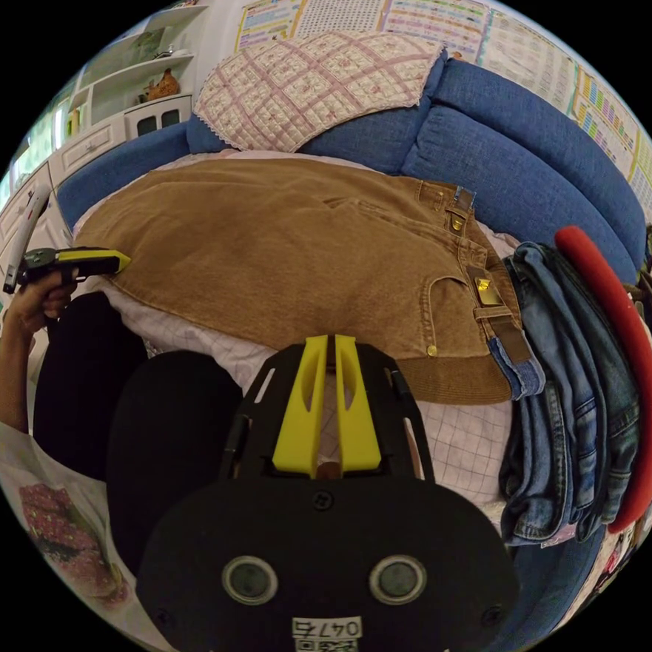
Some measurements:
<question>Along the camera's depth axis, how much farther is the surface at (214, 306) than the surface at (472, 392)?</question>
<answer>around 0.068 meters</answer>
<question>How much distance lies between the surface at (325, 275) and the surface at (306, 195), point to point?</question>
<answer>around 0.391 meters</answer>
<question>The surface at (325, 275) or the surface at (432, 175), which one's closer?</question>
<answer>the surface at (325, 275)</answer>
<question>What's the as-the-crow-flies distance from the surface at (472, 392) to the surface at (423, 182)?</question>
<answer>around 1.031 meters</answer>
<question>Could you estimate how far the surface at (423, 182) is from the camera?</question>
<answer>around 0.854 meters</answer>
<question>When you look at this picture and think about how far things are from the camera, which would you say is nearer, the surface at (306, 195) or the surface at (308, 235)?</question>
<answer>the surface at (308, 235)</answer>
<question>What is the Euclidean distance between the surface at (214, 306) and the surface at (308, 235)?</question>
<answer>around 0.285 meters</answer>
